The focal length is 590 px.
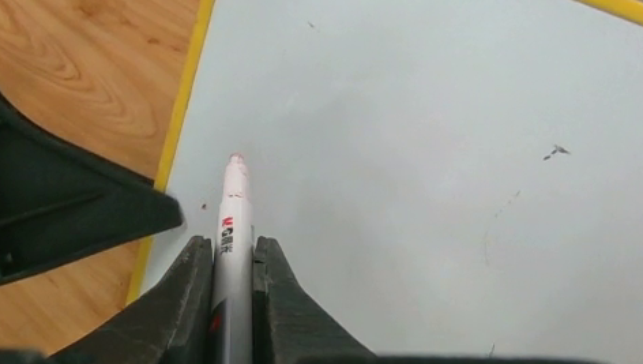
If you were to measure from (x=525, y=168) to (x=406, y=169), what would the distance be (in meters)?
0.040

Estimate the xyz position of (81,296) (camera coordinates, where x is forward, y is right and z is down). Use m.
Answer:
(0.372, -0.159, 0.076)

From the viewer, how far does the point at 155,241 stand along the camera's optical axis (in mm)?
273

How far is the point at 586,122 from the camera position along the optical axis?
0.194 metres

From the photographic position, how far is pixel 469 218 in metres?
0.218

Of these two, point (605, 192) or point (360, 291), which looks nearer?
point (605, 192)

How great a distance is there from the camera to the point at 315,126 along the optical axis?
0.221 meters

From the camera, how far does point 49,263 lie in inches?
8.77

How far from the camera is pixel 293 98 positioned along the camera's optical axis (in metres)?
0.219

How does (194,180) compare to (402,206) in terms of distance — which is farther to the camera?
(194,180)

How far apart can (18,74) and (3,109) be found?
27.6 cm

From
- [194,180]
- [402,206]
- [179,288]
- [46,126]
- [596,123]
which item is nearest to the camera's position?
[179,288]

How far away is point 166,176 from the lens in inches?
9.73

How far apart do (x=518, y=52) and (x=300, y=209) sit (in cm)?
9.9

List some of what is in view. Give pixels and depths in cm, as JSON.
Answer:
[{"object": "marker", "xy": [234, 201], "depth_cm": 15.6}]

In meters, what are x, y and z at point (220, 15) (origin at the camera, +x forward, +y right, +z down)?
(0.213, -0.038, -0.061)

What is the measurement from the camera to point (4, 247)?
8.40 inches

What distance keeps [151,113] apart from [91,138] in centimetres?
4.9
